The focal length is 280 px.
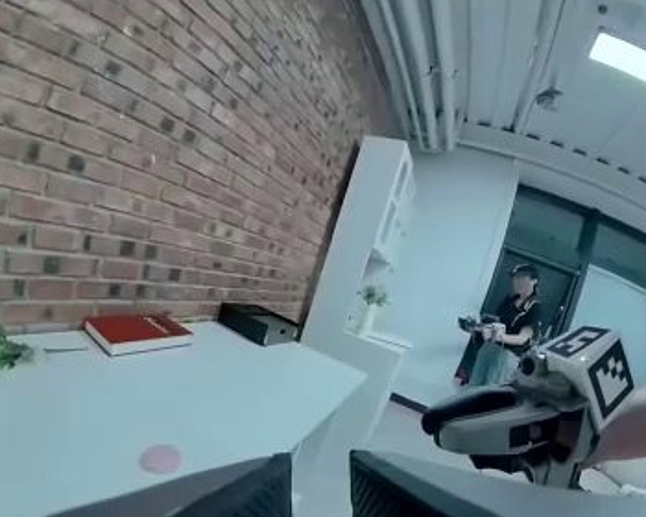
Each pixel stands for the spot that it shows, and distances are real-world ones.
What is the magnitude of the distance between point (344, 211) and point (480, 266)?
1.607 m

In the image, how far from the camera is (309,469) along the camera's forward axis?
935mm

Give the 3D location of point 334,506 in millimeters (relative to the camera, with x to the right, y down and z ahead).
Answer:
(66, 1186, 1013)

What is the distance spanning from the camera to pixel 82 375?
0.405 meters

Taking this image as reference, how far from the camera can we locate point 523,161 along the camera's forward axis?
8.042 ft

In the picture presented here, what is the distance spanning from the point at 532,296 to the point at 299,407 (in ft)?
7.330

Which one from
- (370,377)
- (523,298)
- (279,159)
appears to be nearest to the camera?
(279,159)

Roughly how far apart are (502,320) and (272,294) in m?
1.911

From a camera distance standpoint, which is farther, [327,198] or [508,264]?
[508,264]

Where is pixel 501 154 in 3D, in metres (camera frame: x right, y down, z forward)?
(1.774, -1.108, 2.547)

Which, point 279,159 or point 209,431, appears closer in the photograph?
point 209,431

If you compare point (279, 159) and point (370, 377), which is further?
point (370, 377)

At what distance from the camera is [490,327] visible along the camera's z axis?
6.480 feet

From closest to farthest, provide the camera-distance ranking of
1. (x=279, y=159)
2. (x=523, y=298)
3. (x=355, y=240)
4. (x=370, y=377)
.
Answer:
(x=279, y=159), (x=370, y=377), (x=355, y=240), (x=523, y=298)

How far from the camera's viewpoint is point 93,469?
0.746 ft

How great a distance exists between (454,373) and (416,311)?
0.718 m

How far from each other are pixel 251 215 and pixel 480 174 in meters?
2.458

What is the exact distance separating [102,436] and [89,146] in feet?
2.025

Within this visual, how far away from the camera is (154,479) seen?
26.0 centimetres

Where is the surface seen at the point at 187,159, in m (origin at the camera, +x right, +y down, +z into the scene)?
(-0.401, -0.308, 0.788)

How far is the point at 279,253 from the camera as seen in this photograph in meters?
1.350

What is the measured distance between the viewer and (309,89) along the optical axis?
121.1cm

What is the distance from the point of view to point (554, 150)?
2286mm
